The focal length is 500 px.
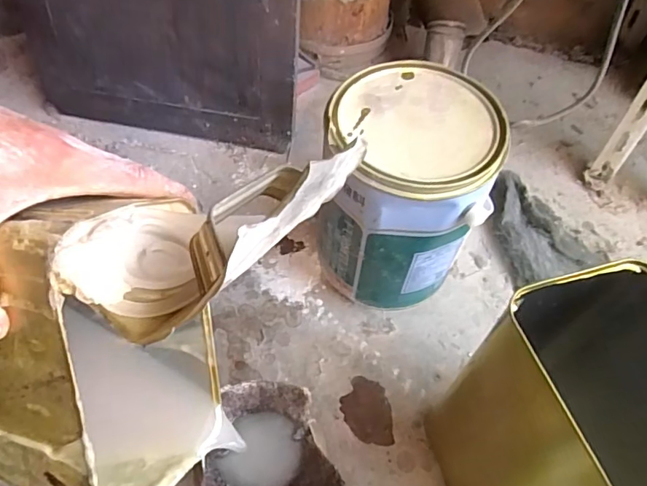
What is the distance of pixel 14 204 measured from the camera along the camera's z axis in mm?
250

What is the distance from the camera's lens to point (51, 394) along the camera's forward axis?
24.7 centimetres

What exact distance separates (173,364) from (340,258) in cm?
22.8

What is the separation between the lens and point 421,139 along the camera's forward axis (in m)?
0.439

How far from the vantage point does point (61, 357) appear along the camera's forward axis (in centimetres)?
23.7

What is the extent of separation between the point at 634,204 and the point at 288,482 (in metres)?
0.607

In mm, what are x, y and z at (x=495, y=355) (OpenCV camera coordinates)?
(167, 109, 489)

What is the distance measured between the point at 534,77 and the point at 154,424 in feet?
2.491

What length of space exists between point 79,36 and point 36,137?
49.1 cm

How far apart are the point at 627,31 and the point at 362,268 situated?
641 millimetres

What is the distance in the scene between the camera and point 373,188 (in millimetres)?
414

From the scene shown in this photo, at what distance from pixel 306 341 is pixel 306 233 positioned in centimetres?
14.1

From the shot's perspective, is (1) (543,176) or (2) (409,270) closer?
(2) (409,270)

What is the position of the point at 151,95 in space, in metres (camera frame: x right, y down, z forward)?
(-0.236, -0.202, 0.693)

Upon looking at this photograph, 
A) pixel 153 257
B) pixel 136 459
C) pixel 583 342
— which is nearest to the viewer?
pixel 153 257

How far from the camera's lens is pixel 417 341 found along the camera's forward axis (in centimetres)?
56.6

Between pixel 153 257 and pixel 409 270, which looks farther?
pixel 409 270

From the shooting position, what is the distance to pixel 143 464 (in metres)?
0.319

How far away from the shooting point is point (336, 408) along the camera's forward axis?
1.708 ft

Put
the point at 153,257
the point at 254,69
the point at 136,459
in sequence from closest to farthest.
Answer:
1. the point at 153,257
2. the point at 136,459
3. the point at 254,69

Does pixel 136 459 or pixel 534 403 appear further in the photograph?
pixel 534 403

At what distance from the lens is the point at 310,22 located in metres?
0.770

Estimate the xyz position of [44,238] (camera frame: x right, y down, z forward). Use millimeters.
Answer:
(-126, -2, 227)
